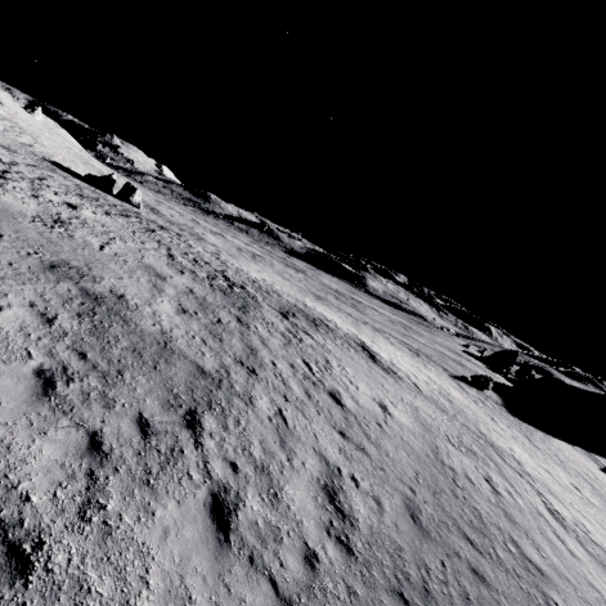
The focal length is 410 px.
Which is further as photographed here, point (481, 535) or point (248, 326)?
point (248, 326)

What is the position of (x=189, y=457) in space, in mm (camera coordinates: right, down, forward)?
(-2229, 3049, 7952)

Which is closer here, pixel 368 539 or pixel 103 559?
pixel 103 559

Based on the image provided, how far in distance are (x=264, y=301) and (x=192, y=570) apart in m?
17.9

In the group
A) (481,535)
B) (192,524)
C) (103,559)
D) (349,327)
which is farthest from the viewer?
(349,327)

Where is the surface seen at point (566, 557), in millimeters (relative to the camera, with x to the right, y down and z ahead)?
(9006, 8743, 14111)

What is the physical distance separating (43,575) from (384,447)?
33.8 feet

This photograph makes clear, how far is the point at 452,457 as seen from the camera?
53.2 ft

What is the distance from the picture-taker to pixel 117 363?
372 inches

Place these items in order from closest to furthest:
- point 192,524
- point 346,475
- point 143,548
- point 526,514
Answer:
1. point 143,548
2. point 192,524
3. point 346,475
4. point 526,514

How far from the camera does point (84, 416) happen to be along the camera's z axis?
24.6 ft

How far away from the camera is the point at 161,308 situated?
1380cm

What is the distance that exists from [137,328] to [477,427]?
20669 millimetres

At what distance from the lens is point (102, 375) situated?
28.9 feet

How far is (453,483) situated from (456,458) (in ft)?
8.64

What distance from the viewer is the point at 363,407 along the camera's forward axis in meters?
15.6

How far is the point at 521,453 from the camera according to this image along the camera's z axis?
24784 millimetres

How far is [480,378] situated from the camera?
132ft

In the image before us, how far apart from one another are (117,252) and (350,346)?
13708 millimetres

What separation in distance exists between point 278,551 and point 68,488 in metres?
3.72

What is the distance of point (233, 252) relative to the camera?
2100 inches

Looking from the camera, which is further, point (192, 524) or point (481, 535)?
point (481, 535)

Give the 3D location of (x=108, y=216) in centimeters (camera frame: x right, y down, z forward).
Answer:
(-1117, -490, 2346)
